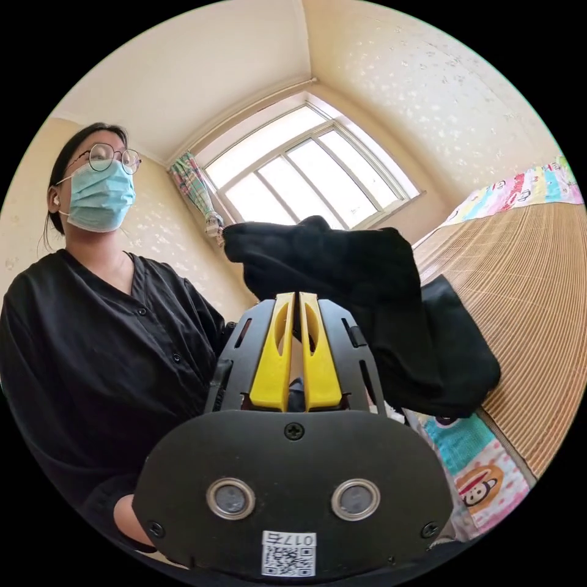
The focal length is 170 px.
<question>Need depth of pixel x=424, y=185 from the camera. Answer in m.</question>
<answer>1.20</answer>
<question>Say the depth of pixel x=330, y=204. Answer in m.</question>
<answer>1.63</answer>
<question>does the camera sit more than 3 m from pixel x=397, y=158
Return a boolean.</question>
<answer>False</answer>
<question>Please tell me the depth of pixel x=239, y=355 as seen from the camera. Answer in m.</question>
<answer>0.07</answer>
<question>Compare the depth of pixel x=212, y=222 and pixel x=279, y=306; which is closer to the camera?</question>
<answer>pixel x=279, y=306</answer>
